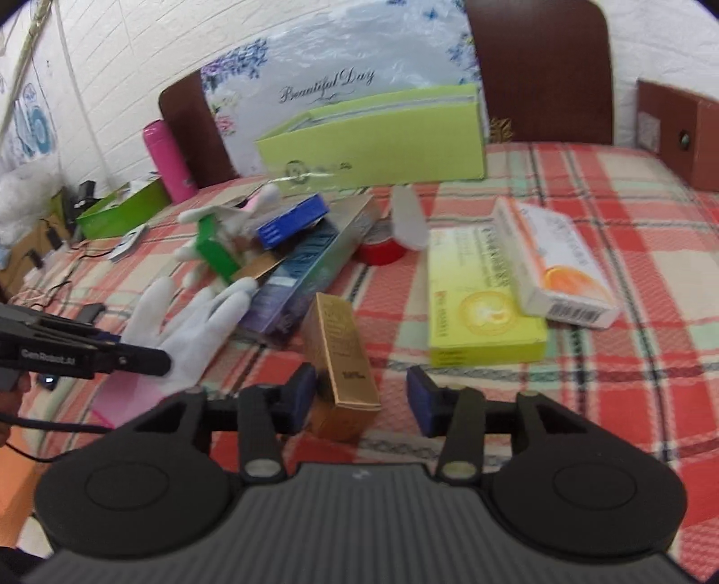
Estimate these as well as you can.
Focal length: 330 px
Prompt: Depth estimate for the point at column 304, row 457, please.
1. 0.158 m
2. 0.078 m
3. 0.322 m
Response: 1

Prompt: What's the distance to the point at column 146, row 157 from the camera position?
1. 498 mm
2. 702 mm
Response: 2

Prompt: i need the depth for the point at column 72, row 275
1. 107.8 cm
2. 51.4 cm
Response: 2

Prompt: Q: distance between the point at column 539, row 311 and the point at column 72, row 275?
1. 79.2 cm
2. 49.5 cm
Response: 1

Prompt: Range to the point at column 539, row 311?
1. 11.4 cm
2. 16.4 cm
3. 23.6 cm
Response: 2

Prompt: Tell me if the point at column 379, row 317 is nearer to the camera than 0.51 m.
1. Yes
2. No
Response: 1

